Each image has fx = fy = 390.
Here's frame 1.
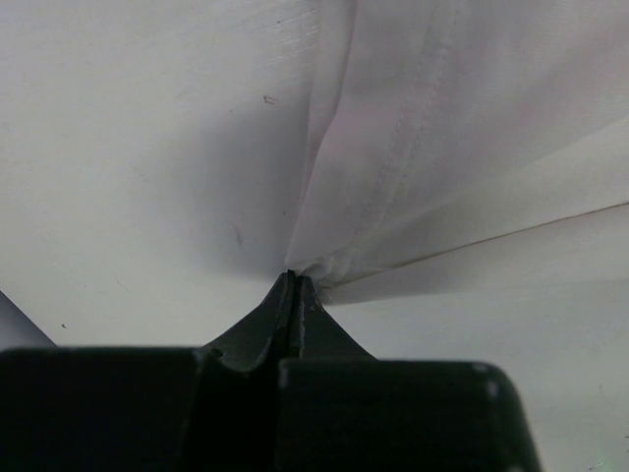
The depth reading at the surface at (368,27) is 100mm.
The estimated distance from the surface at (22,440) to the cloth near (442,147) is 114mm.
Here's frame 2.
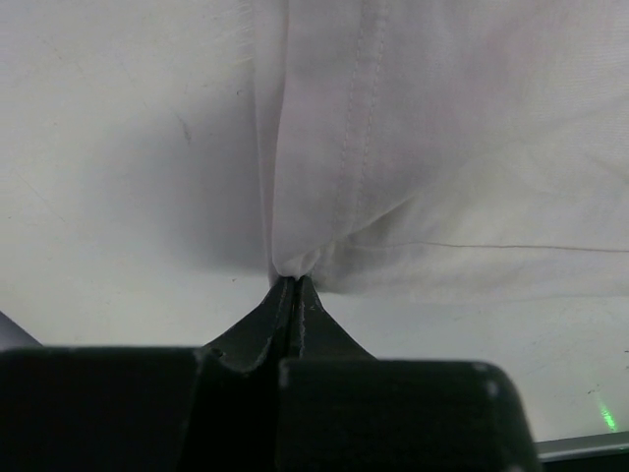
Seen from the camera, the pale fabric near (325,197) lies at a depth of 127mm.
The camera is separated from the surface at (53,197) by 131mm.
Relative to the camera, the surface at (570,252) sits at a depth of 146mm.
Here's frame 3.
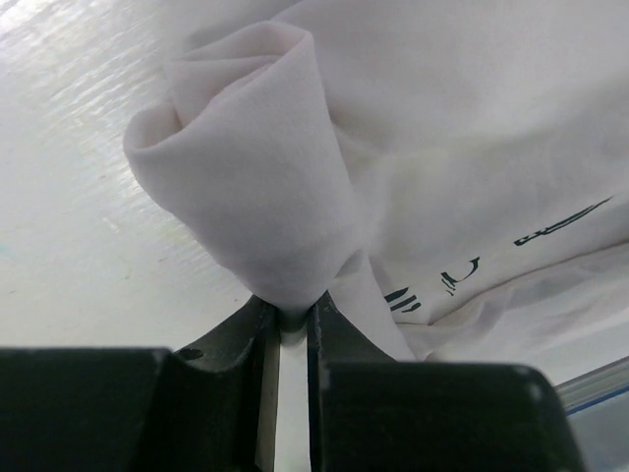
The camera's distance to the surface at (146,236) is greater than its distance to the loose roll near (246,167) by 32mm.
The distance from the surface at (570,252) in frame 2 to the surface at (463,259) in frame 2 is 41mm.
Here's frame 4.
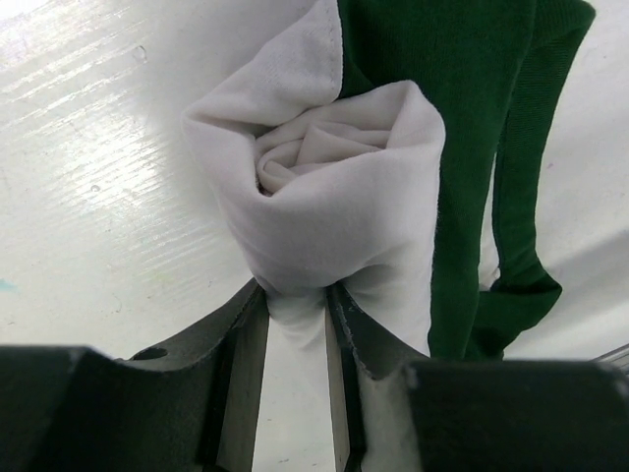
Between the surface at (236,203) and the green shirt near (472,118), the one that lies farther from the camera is the green shirt near (472,118).
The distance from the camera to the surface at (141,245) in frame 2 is 144mm.
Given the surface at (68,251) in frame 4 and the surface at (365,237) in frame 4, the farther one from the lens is the surface at (68,251) in frame 4.
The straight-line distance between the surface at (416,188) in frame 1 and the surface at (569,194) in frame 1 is 49mm.
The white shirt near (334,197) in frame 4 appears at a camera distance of 113mm.
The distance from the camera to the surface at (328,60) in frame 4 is 113mm.
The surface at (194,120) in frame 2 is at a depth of 115mm.
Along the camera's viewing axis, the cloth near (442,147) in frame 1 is 116mm out.
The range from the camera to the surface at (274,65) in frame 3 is 97mm.
